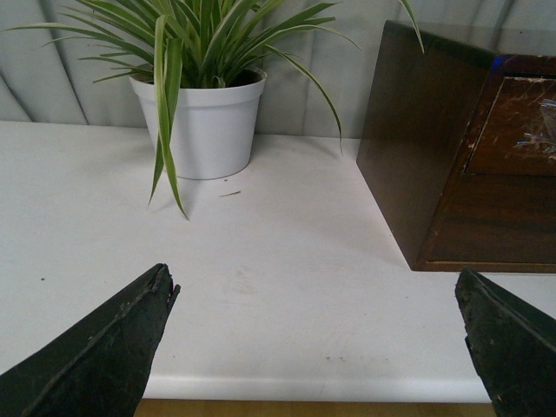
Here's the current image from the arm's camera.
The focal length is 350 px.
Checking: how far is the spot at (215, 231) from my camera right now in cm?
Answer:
approximately 39.1 cm
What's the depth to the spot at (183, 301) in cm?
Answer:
approximately 30.3 cm
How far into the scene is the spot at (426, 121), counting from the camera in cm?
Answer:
approximately 33.2 cm
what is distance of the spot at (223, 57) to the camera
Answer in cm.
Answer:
approximately 43.9 cm
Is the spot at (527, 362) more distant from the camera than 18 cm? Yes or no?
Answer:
no
